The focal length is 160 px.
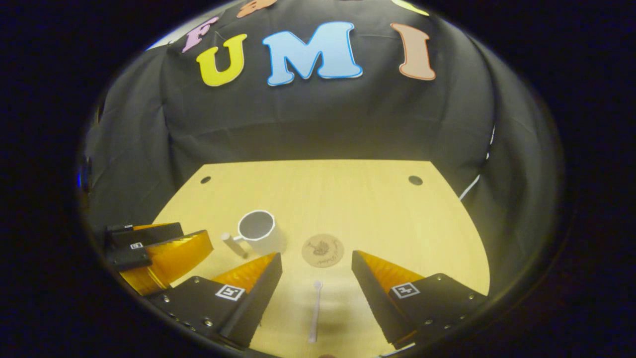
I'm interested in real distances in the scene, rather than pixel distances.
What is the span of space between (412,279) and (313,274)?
0.255m

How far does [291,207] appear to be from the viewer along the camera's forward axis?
1.462 ft

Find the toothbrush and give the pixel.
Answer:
(315, 311)

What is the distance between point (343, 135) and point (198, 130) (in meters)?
0.725

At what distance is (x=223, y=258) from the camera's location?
30.3 centimetres

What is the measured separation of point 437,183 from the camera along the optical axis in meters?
0.464

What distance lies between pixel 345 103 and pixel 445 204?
0.500 meters

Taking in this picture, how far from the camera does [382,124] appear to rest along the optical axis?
513mm

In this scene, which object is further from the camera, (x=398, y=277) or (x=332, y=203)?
(x=332, y=203)

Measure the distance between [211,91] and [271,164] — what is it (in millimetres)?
499

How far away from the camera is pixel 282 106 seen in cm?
51.9

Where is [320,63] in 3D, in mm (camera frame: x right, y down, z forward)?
(4, -443, 386)

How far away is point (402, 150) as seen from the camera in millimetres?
574

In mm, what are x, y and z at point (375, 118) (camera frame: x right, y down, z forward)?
(202, -260, 503)

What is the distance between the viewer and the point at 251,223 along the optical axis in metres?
0.307

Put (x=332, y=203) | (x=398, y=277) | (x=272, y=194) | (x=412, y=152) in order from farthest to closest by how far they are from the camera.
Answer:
(x=412, y=152), (x=272, y=194), (x=332, y=203), (x=398, y=277)

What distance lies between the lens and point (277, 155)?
2.214 ft
